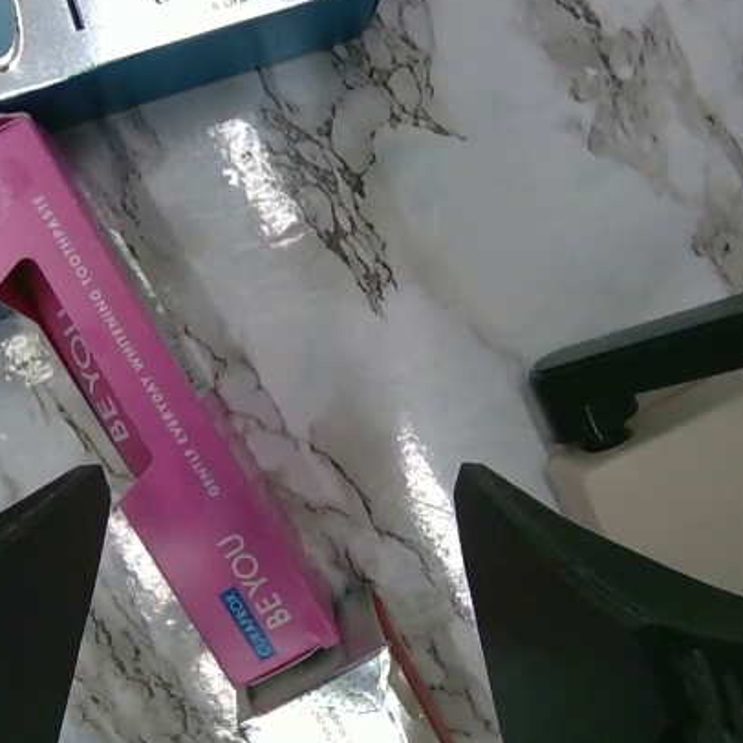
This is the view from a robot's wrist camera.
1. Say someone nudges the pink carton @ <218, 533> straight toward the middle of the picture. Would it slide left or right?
Right.
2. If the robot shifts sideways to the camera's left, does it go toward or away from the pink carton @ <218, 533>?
Toward.
